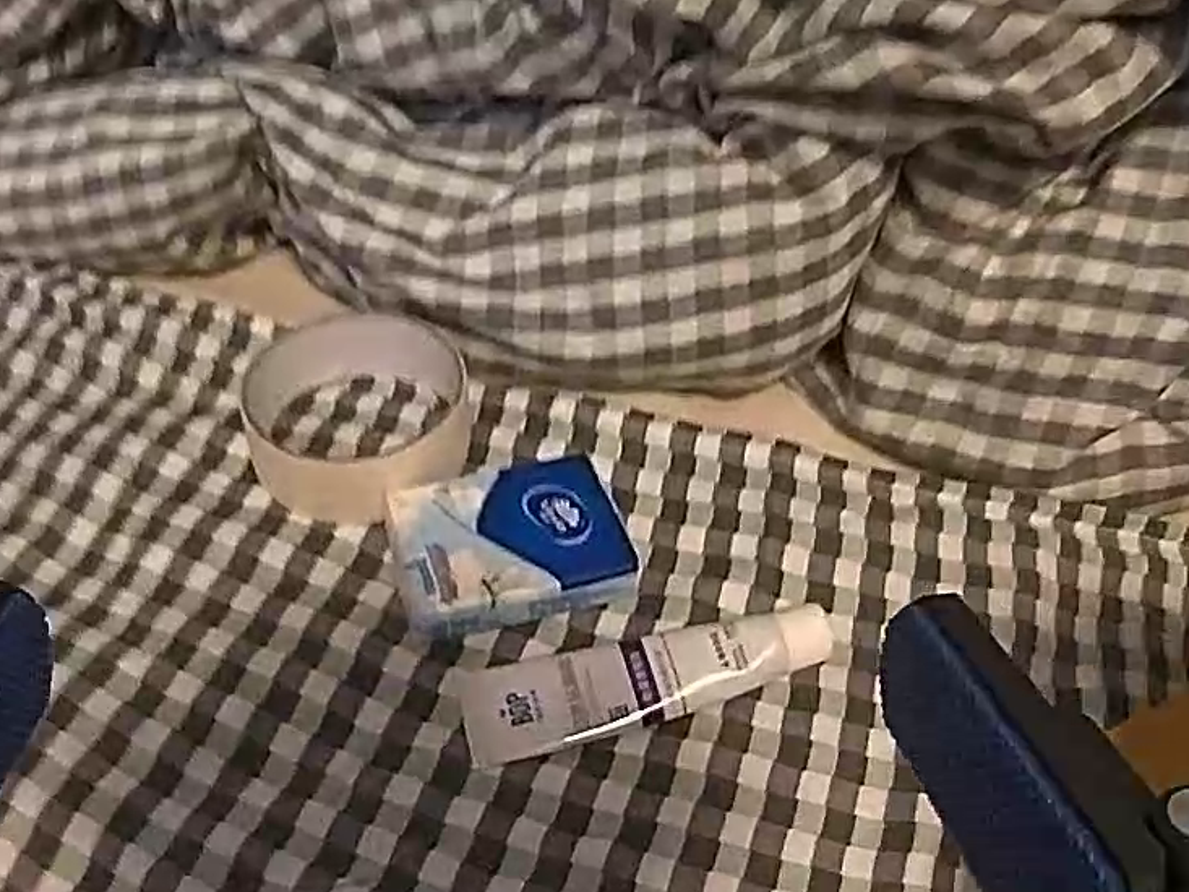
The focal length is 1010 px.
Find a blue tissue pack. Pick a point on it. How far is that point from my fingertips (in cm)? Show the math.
Where the fingertips would meet: at (478, 580), depth: about 12.9 cm
Blue tissue pack: at (519, 544), depth: about 31.1 cm
Ahead = object depth - fingertip depth = 31.1 - 12.9 = 18.2 cm
Right of the fingertips: about 1.5 cm
Down from the fingertips: about 3.9 cm
Straight-line distance = sqrt(ahead^2 + right^2 + down^2) = sqrt(18.2^2 + 1.5^2 + 3.9^2) = 18.7 cm
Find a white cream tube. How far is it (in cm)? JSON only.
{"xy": [537, 704], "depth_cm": 28.3}
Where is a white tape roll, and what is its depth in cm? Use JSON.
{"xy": [357, 346], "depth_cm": 39.2}
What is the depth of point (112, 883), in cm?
22.8
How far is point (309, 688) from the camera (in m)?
0.29
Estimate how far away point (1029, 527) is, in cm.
31.6
